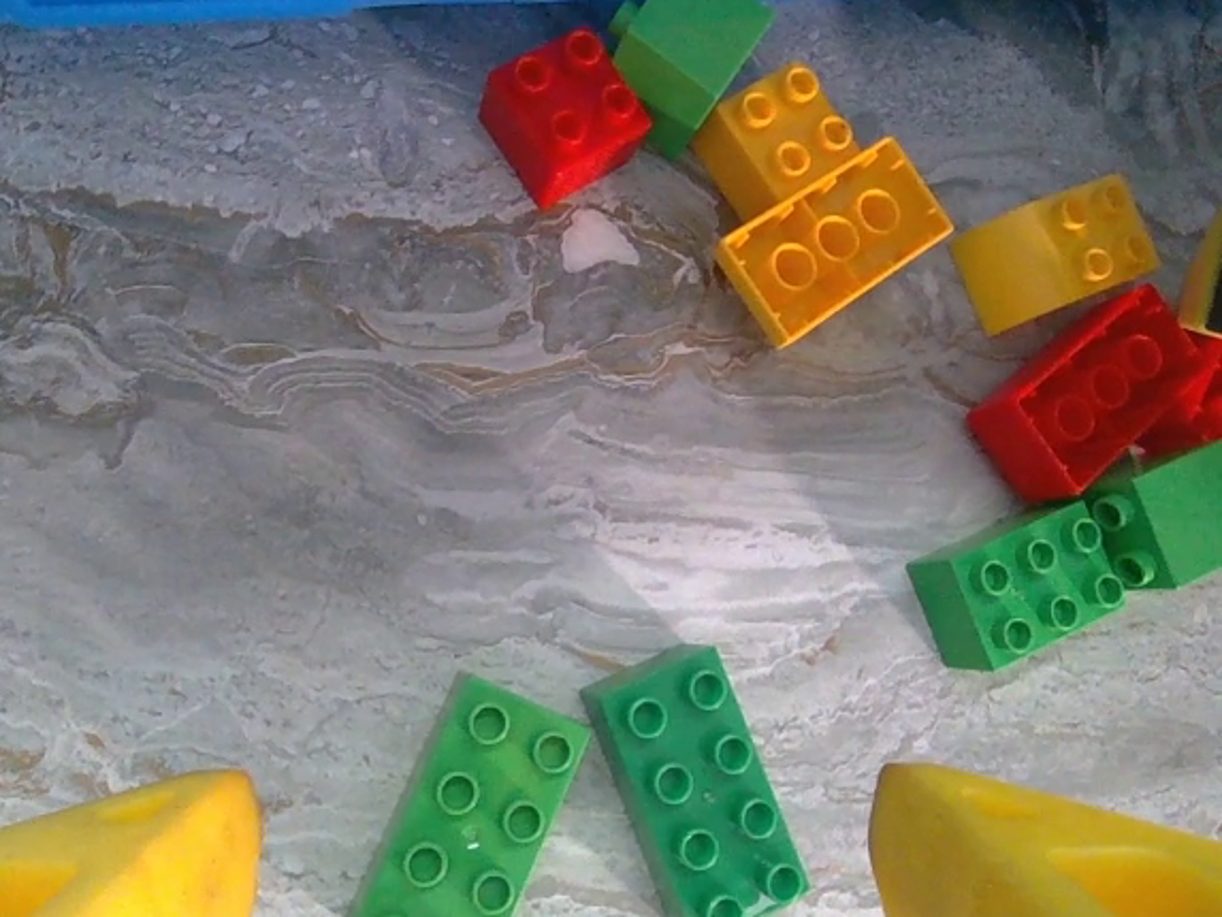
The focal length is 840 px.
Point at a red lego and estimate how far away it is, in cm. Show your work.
Pixel: (561, 114)
Endpoints: (503, 152), (620, 77)
Span in the image = √((620 - 503)² + (152 - 77)²) = 139 px
Actual span ≈ 3.5 cm
Depth = focal length · actual span / span in the image = 840 · 3.5 / 139 = 21.2 cm
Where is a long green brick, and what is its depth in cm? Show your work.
Pixel: (451, 866)
Endpoints: (397, 810), (533, 867)
Span in the image = √((533 - 397)² + (867 - 810)²) = 147 px
Actual span ≈ 3.2 cm
Depth = focal length · actual span / span in the image = 840 · 3.2 / 147 = 18.3 cm
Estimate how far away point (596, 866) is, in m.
0.21
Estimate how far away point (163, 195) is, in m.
0.21
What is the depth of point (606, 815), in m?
0.21
